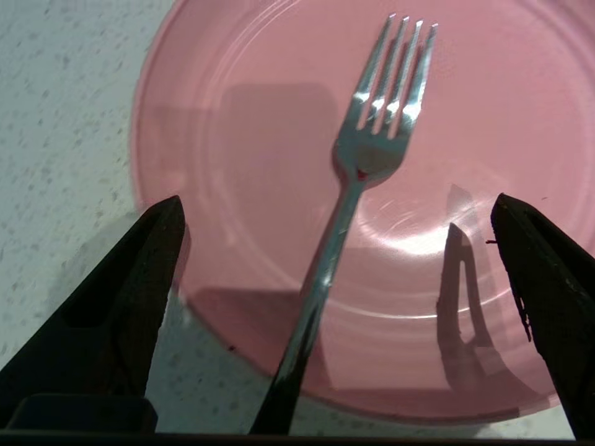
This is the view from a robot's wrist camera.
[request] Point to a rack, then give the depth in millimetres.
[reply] No rack in view, so I can't say.
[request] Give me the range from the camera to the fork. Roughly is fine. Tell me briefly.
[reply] Depth: 140 millimetres.
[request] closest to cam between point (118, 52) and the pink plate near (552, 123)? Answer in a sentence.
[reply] That would be the pink plate near (552, 123).
